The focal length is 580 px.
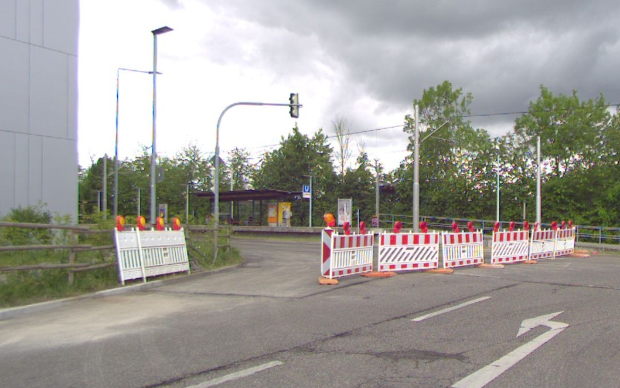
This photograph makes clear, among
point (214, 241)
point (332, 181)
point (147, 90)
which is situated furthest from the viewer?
point (332, 181)

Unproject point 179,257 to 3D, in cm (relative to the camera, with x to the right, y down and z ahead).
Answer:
(-304, 145, 1385)

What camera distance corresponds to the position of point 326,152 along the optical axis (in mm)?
58819

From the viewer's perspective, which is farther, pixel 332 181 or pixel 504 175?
pixel 332 181

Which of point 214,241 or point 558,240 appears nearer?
point 214,241

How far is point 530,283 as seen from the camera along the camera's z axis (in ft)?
39.2

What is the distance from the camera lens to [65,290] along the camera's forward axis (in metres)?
9.77

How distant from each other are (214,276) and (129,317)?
195 inches

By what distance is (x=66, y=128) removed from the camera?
818 inches

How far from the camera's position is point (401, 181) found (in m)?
49.3

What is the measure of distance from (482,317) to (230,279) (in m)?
6.02

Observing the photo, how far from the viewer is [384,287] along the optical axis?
1113cm

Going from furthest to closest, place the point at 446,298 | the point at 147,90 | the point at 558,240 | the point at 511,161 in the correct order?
the point at 511,161 > the point at 558,240 > the point at 147,90 > the point at 446,298

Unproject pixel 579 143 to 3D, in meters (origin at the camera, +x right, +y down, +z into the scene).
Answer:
(18.14, -3.31, 37.58)

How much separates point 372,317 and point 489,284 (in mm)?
4571

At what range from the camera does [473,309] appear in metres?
8.81

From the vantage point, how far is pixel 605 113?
36788mm

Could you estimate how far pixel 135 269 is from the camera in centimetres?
1197

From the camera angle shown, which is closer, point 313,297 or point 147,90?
point 313,297

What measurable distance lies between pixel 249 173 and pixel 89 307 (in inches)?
2205

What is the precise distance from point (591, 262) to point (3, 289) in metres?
15.1

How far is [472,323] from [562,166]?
3659 cm

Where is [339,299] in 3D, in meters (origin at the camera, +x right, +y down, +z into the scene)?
(0.50, 1.71, 9.72)
